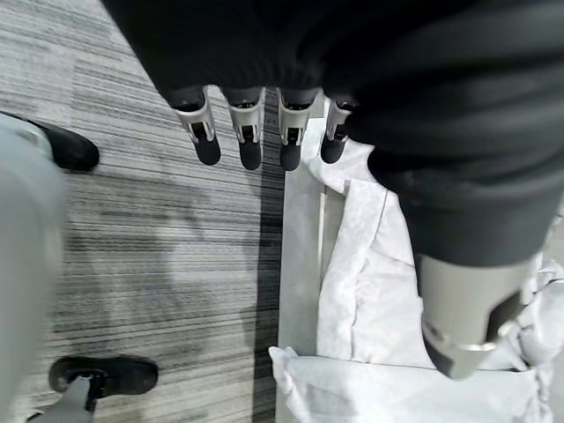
What's the range from the camera to point (55, 92), in cm? Return JSON.
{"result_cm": 48.6}

What's the range from the camera to point (191, 103), in cm? Return JSON.
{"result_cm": 11.4}

What's the range from the camera to point (200, 209), in cm? Return JSON.
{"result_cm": 60.9}

What's the range from the camera to point (191, 391), in cm? Return JSON.
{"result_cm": 60.2}

